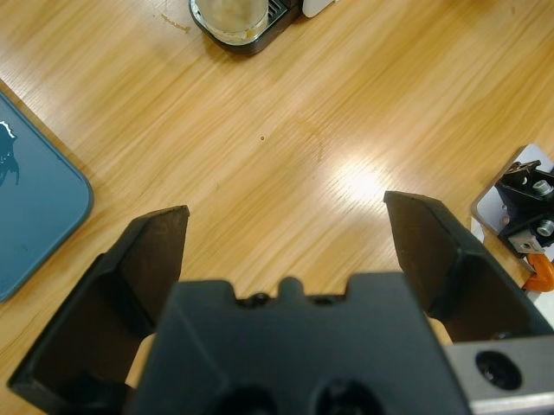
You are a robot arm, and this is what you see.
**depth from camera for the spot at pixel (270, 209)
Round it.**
27 cm

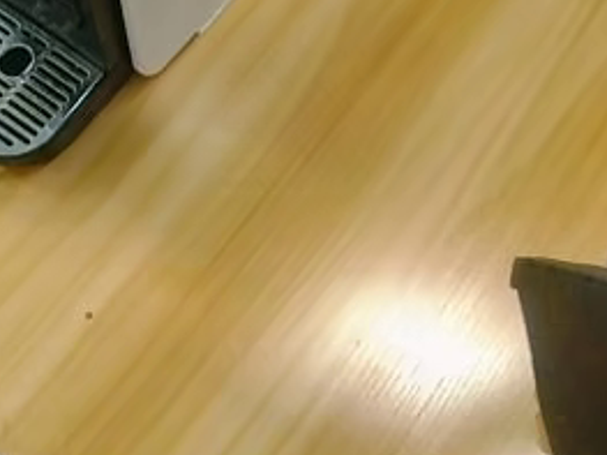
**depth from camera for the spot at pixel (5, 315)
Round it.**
34 cm

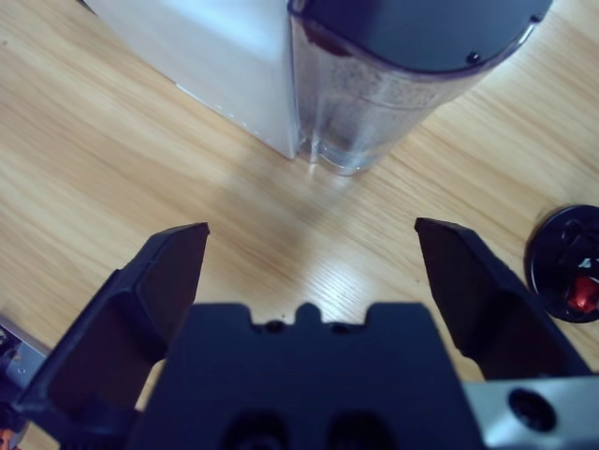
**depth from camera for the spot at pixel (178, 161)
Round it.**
25 cm

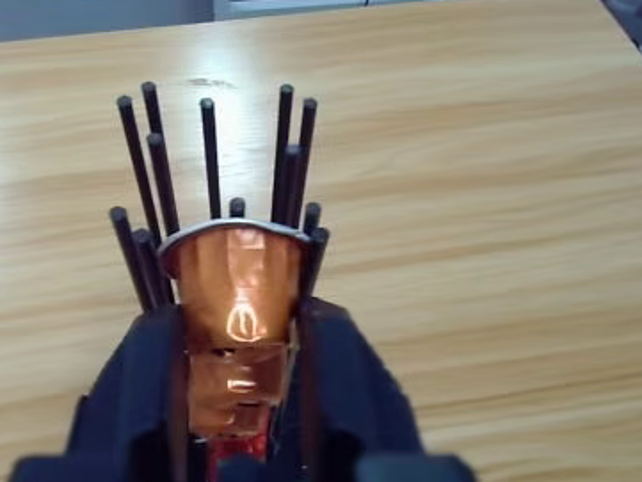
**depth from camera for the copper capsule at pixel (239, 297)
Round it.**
11 cm

